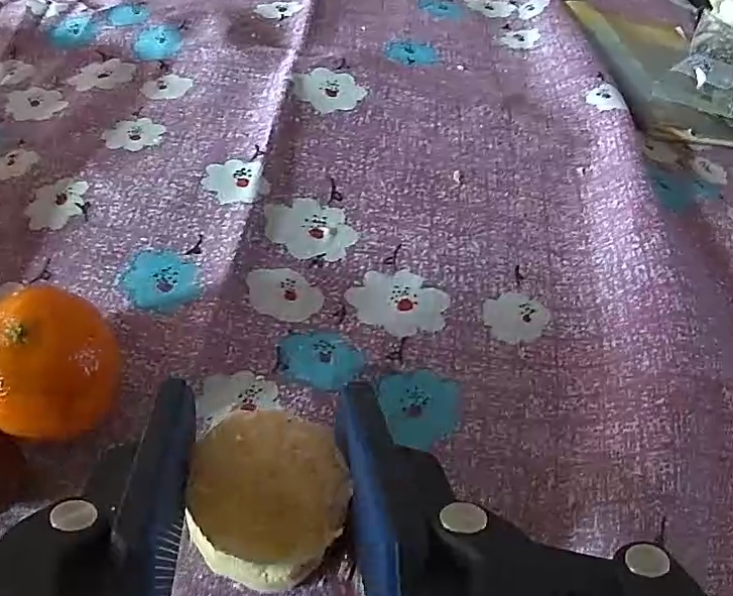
How far from the camera would you say the point at (546, 76) is?
24.7 cm

How far from the camera would you say the point at (401, 476) is?
9.2 cm

How far from the camera would you say the point at (345, 132) is?
20.4 cm

How far from the camera would you say the point at (174, 99) is?
20.5 cm

How far from the camera would you say the point at (583, 462) is?
14.7 cm

How far from the camera would you say the point at (96, 8) is?
23.2 cm

